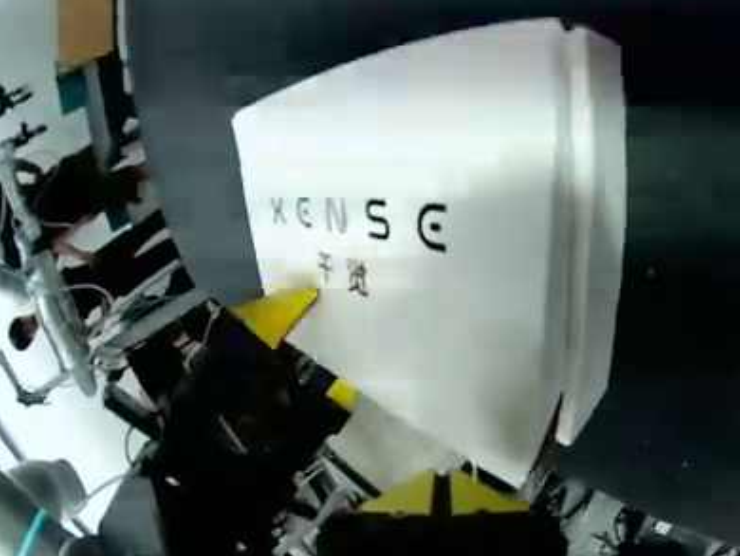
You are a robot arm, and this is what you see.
(1) Estimate how far from the lens the white side wall at 598,215 is.
Solution: 99 mm
(2) What's the depth to the surface at 560,287?
Solution: 103 mm
(3) the depth at the surface at 145,520?
Solution: 118 mm
(4) Report the depth value at the surface at 665,511.
Solution: 144 mm
(5) Of the surface at 169,154 and the surface at 386,228, which has the smaller depth?
Solution: The surface at 386,228
(6) Let me check the distance from the surface at 112,185 to the white side wall at 598,215.
Solution: 2759 mm
